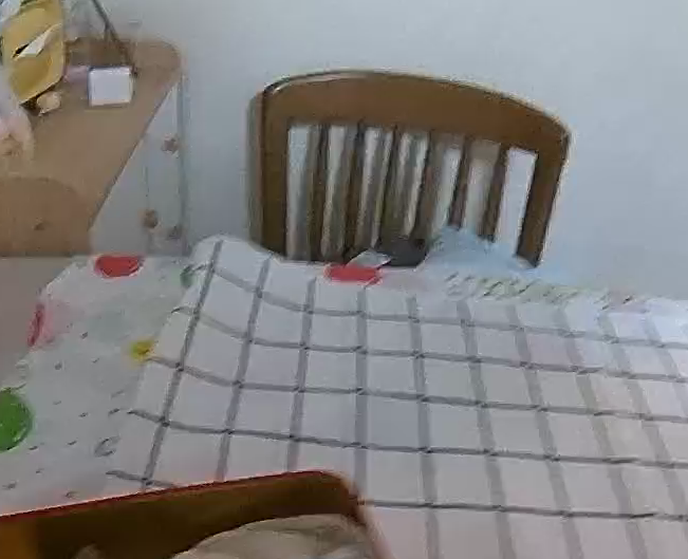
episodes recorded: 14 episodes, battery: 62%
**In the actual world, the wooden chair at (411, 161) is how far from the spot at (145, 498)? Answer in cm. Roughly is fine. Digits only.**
97

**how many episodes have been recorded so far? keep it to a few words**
14 episodes

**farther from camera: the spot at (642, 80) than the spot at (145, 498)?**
yep

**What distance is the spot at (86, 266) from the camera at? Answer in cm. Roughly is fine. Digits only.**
62

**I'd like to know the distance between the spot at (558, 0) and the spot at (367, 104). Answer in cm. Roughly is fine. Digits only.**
35

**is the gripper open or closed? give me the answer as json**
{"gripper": "not visible"}

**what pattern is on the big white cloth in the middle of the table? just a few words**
grey grid of crossing lines

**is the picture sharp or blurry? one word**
blurry

